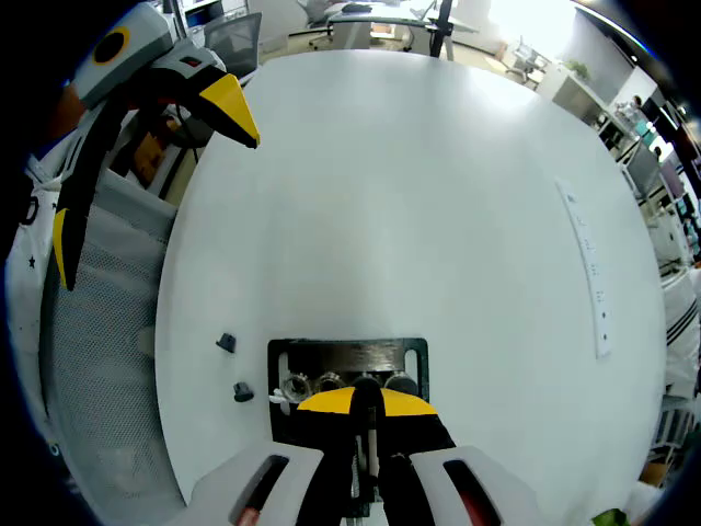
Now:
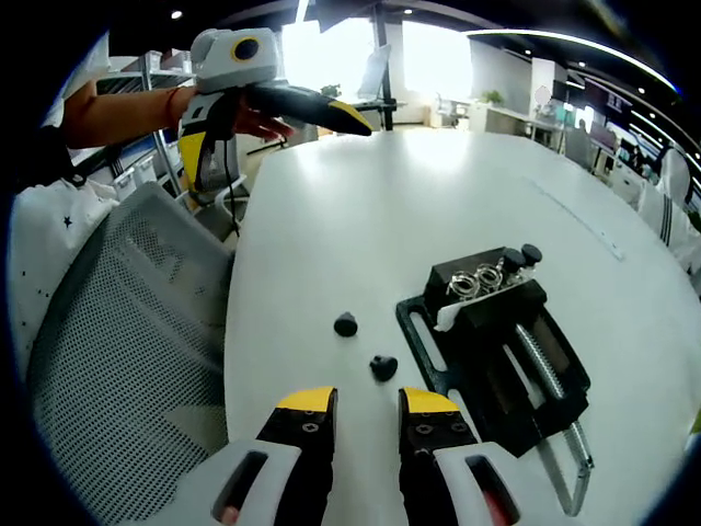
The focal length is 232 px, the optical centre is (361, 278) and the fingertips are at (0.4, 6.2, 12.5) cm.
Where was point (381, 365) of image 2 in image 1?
[239, 395]
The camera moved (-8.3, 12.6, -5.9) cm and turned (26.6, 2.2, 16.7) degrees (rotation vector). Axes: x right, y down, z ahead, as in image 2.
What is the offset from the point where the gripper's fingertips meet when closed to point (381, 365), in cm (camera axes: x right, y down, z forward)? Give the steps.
In image 1: (239, 395)
Lens distortion: too large to triangulate
Depth by eye ≈ 15.0 cm
Right of the camera ≈ 1.4 cm
Down from the camera ≈ 5.9 cm
From the fingertips = (right, down, depth) − fingertips = (1.4, 5.9, 15.0) − (0.4, 6.2, 12.5) = (1.0, -0.3, 2.5) cm
Is that point where the fingertips would close? no
